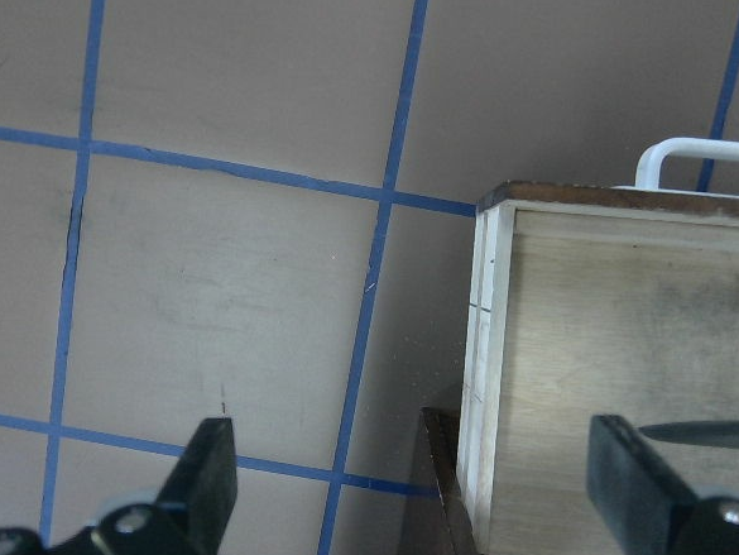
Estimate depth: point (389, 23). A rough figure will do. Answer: 44 cm
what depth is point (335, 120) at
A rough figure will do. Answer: 45 cm
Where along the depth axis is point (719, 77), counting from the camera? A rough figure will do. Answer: 45 cm
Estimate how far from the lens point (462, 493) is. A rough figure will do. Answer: 34 cm
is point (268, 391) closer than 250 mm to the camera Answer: No
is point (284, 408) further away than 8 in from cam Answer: Yes
